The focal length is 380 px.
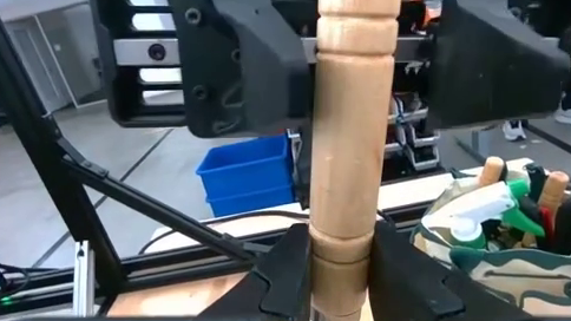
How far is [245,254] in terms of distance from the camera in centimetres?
58.0

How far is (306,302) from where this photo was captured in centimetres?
7.3

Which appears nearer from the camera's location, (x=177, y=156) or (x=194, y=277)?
(x=194, y=277)

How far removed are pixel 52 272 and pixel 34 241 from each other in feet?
8.283

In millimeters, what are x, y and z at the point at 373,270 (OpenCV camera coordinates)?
(21, 26, 88)

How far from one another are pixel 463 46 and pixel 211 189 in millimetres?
2306

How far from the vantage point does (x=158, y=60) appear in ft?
0.477

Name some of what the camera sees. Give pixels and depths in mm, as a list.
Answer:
- tan bag (532, 253): 291 mm
- wooden handle (340, 268): 92 mm

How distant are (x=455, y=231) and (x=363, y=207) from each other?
0.963 ft

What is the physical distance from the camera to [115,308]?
0.580 m

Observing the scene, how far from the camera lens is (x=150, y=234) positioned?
8.356 feet

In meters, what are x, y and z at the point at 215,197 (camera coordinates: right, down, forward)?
(-0.432, 0.232, 2.370)

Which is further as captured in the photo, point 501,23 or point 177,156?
point 177,156

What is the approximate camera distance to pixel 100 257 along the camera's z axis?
58.7 centimetres

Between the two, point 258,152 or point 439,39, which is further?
point 258,152

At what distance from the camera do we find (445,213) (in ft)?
1.202

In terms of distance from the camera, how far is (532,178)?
0.368 metres

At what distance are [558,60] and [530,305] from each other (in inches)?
12.50
